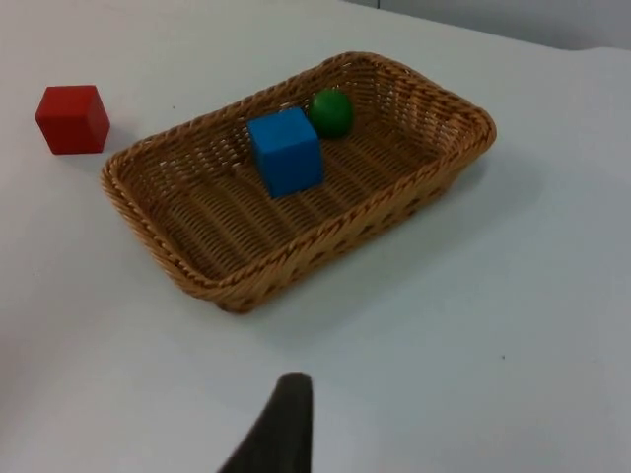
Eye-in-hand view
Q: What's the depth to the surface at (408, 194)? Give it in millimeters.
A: Depth: 462 millimeters.
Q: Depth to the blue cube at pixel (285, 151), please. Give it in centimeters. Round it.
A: 49 centimeters from the camera.
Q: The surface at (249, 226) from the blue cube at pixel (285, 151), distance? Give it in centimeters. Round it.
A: Roughly 7 centimeters in a straight line.
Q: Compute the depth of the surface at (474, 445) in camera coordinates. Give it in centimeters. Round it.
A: Estimated at 38 centimeters.
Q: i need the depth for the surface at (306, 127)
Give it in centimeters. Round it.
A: It's about 51 centimeters away.
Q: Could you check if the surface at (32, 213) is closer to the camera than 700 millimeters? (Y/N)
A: Y.
